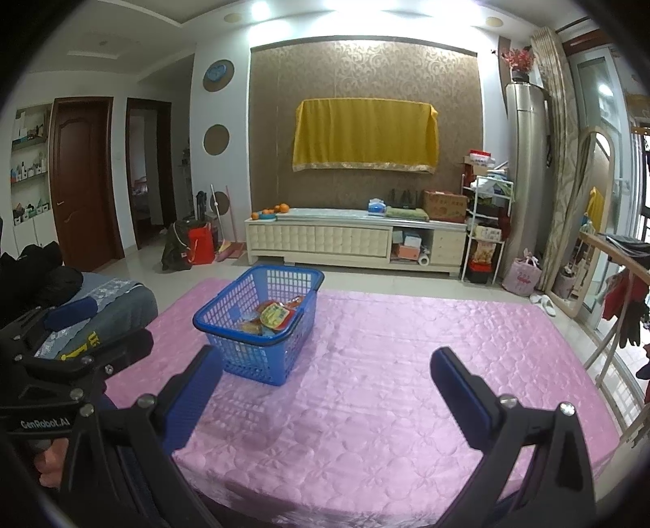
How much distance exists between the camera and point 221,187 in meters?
2.051

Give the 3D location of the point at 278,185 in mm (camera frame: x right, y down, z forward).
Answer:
(-411, -787, 2021)

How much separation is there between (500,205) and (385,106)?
3.721ft

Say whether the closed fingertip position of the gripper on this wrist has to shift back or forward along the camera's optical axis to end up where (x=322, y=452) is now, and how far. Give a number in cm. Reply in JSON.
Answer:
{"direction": "forward", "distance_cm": 14.7}

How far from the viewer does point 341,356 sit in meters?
0.460

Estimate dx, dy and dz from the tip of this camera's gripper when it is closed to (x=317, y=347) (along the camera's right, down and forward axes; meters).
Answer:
(-0.017, 0.105, 0.351)

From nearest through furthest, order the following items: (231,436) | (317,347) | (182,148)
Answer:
1. (231,436)
2. (317,347)
3. (182,148)

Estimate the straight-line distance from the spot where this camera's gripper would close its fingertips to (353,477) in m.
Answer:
0.247

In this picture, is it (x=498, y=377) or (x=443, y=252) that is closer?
(x=498, y=377)

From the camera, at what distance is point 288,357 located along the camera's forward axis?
1.265ft

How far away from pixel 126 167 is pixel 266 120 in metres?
1.864

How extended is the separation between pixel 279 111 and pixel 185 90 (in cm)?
210.1

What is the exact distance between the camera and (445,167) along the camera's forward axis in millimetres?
1694

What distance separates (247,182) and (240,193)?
12.8 cm

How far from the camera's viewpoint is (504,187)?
1337mm

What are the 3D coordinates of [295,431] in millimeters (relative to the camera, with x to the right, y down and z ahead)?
(-44, 223, 307)

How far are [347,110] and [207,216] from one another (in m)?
1.499

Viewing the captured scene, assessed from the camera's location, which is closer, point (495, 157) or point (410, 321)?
point (410, 321)

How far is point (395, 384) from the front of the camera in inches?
15.34

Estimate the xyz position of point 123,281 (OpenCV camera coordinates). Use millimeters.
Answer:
(-823, 19, 765)

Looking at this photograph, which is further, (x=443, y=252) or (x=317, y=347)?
(x=443, y=252)

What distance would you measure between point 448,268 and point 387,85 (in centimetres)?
153.2

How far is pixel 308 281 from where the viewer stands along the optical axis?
0.540 meters

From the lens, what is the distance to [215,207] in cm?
210.1

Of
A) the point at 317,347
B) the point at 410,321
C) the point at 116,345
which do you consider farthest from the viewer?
the point at 410,321

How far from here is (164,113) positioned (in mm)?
2442

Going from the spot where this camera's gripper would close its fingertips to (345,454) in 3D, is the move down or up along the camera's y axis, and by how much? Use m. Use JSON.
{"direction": "down", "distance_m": 0.203}
